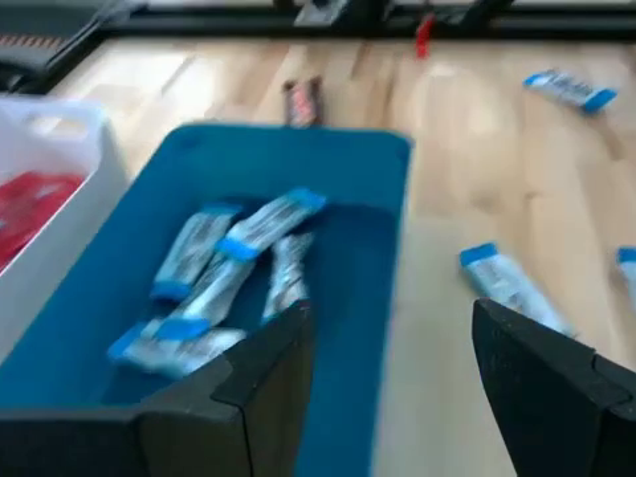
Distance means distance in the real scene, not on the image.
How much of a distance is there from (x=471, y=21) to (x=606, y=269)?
0.356 m

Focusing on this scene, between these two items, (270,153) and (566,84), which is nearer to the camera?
(270,153)

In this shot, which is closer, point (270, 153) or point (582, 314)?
point (582, 314)

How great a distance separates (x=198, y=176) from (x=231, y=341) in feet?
0.513

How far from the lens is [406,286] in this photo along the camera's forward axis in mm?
297

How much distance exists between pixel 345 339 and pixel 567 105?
33.4cm

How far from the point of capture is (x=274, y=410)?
7.3 cm

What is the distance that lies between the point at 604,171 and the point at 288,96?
1.013 feet

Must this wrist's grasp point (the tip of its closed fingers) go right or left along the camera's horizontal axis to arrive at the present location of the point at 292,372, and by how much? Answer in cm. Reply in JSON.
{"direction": "left", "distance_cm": 2.5}

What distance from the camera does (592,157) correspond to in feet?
1.171

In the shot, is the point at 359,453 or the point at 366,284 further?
the point at 366,284

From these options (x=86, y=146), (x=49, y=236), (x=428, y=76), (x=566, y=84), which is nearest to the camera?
(x=49, y=236)

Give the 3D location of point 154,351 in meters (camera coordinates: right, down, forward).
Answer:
(-0.099, 0.069, 0.270)

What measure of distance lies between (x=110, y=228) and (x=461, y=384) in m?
0.236

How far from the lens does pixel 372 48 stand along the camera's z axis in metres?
0.528

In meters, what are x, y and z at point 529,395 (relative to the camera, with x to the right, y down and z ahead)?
(0.038, 0.028, 0.074)

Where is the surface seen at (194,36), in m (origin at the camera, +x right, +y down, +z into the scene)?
(-0.166, -0.273, 0.595)

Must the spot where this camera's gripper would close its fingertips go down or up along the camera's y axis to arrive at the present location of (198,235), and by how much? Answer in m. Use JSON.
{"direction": "up", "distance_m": 0.023}

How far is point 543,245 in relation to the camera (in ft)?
0.995

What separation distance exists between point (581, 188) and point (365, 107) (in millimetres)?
222

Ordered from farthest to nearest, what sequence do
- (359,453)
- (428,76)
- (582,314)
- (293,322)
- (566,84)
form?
(428,76) > (566,84) > (582,314) > (359,453) > (293,322)

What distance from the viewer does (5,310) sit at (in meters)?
0.280

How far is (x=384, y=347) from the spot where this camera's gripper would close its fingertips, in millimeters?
168

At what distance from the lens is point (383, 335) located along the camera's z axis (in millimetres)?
274

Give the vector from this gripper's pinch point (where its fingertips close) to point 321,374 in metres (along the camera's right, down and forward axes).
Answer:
(-0.017, 0.063, 0.156)

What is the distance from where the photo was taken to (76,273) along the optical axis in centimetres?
25.6

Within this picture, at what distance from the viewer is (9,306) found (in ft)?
0.925
